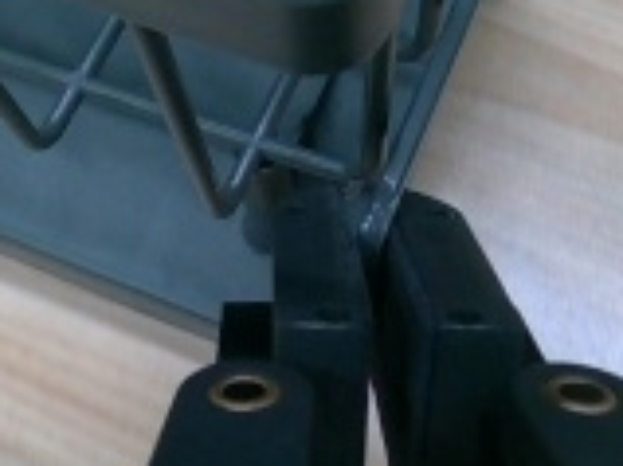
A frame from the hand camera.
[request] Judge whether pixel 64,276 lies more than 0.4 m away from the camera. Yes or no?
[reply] no
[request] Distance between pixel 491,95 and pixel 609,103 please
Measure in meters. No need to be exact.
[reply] around 0.02 m
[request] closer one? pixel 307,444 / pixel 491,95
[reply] pixel 307,444
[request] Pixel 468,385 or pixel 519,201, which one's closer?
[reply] pixel 468,385
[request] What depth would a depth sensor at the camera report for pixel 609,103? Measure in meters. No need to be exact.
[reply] around 0.17 m
